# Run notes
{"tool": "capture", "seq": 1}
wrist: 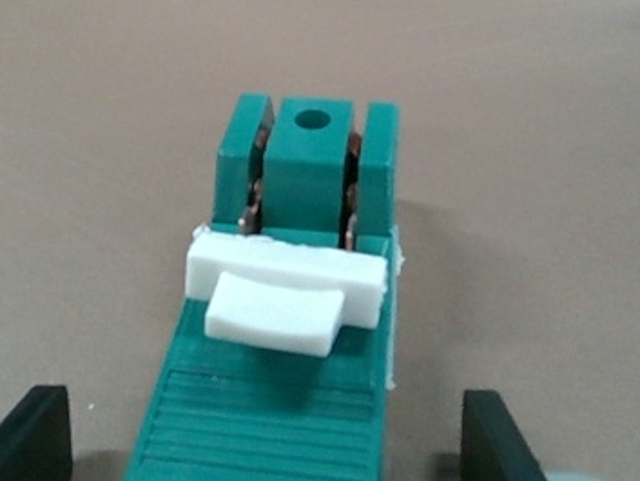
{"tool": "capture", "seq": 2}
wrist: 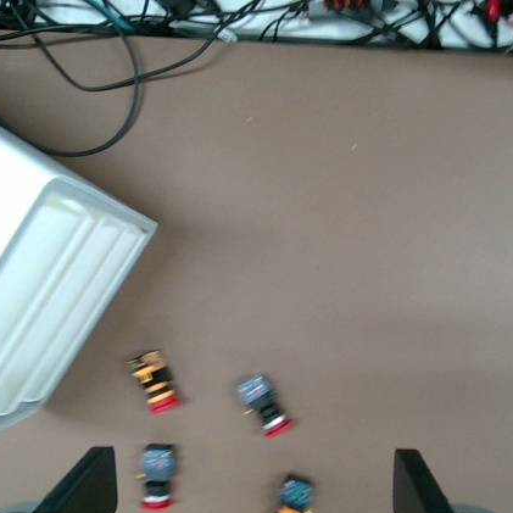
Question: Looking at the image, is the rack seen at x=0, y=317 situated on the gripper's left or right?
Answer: The rack seen at x=0, y=317 is positioned to the gripper's left.

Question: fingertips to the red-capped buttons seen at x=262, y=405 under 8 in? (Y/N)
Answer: N

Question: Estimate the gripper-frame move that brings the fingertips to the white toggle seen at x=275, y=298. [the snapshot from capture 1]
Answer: Seen from the gripper's frame, the fingertips reach the white toggle seen at x=275, y=298 by moving 0.2 in right, 1.6 in up and 1.3 in back.

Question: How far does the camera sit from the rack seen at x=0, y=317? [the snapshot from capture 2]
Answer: The z-distance from the camera to the rack seen at x=0, y=317 is 15.0 in.

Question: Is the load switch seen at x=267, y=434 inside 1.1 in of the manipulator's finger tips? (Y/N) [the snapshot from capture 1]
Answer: N

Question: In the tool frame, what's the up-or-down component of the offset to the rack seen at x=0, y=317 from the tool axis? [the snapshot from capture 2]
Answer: The gripper's vertical error to the rack seen at x=0, y=317, expressed in its own frame, is 1.1 in up.

